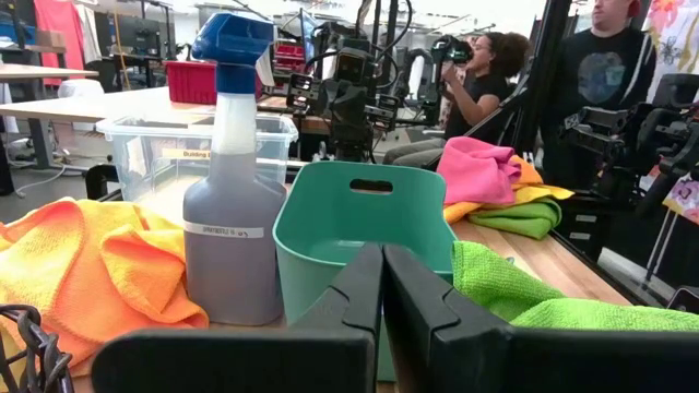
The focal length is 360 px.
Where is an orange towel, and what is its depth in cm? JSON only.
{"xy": [93, 252], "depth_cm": 32.0}
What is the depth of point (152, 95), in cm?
211.0
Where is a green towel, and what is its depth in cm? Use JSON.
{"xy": [530, 218], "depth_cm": 62.4}
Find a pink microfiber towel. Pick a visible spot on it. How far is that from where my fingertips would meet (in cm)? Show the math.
Where the fingertips would meet: pixel (384, 261), depth ≈ 11.0 cm
Pink microfiber towel: pixel (476, 169), depth ≈ 65.2 cm
Ahead = object depth − fingertip depth = 65.2 − 11.0 = 54.2 cm
Right of the fingertips ≈ 22.0 cm
Down from the fingertips ≈ -7.4 cm
Distance = √(ahead² + right² + down²) = √(54.2² + 22.0² + (-7.4)²) = 59.0 cm
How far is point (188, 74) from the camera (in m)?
1.906
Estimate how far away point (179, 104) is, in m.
1.867
